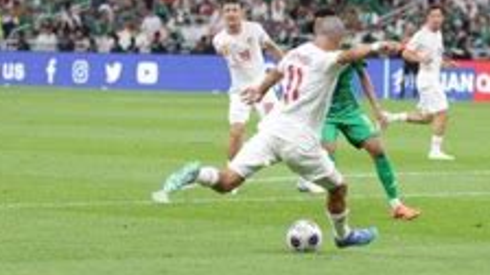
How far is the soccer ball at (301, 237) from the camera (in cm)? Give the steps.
Opposite edges: (285, 235), (322, 235)
Actual span ~ 32.6 cm
Span in the image = 322 - 285 = 37 px
Focal length ~ 2100 px
Depth = focal length * actual span / span in the image = 2100 * 32.6 / 37 = 1850.3 cm
